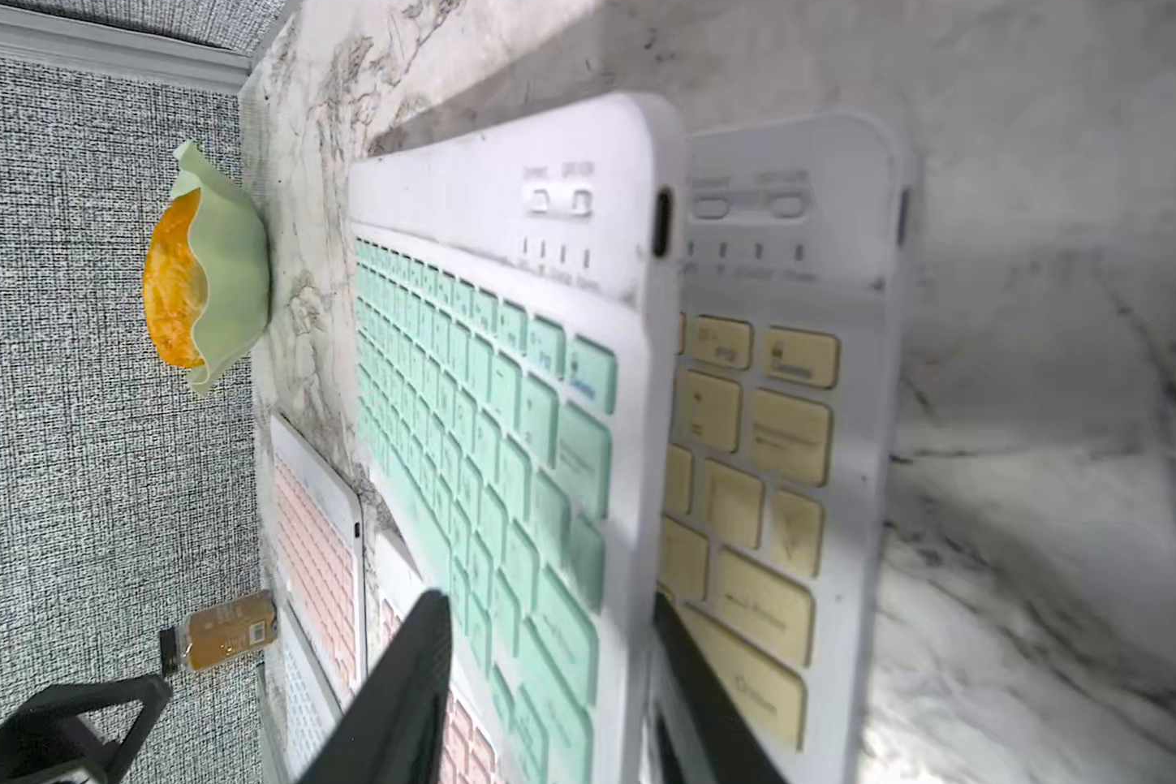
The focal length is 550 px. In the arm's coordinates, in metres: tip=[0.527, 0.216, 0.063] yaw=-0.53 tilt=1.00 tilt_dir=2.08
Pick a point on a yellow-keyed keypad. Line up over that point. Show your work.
Yellow-keyed keypad: at (760, 601)
Where the gripper would land: (557, 625)
Error right in the image ≈ 0.011 m
Error up in the image ≈ -0.005 m (measured parallel to the ground, though from here the point appears above the landing spot)
Image right, in the arm's axes = (cos(yaw), sin(yaw)) = (cos(-0.53), sin(-0.53)) = (0.863, -0.506)
Image up, in the arm's axes = (-sin(yaw), cos(yaw)) = (0.506, 0.863)
Move = error right × image right + error up × image up = 0.011 × (0.863, -0.506) + (-0.005) × (0.506, 0.863) = (0.007, -0.010) m
Goal = tip + move = (0.527, 0.216) + (0.007, -0.010) = (0.534, 0.206) m
Length of the move = √(0.007² + (-0.010)²) = 0.012 m
Already lined up (within 0.02 m)? 0.012 < 0.02, so yes
